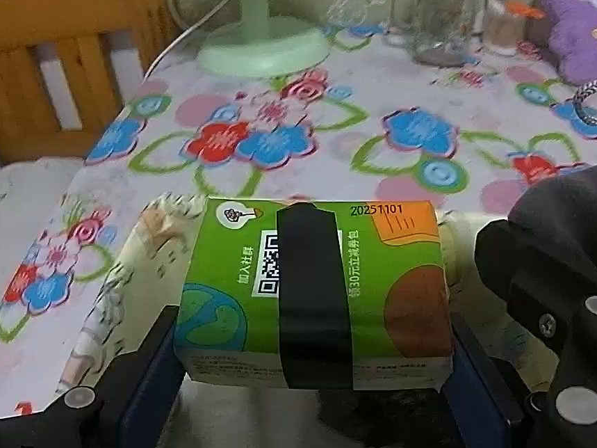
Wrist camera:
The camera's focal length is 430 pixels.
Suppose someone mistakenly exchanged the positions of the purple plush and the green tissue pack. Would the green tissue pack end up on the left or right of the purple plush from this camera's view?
right
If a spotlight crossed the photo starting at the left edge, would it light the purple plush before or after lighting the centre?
after
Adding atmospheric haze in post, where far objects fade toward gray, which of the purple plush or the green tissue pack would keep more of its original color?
the green tissue pack
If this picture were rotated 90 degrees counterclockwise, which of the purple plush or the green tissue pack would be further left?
the purple plush
